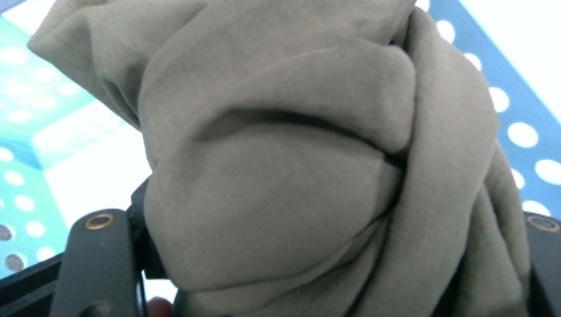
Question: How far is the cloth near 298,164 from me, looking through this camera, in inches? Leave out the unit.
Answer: 2.4

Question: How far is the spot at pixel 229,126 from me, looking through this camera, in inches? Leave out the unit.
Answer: 2.6

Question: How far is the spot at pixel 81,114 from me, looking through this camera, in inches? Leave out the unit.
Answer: 6.7

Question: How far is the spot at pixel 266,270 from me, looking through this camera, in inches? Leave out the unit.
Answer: 2.4

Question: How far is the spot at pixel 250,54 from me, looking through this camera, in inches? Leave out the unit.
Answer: 2.6

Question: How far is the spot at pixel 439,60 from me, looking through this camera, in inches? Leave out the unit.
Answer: 2.4

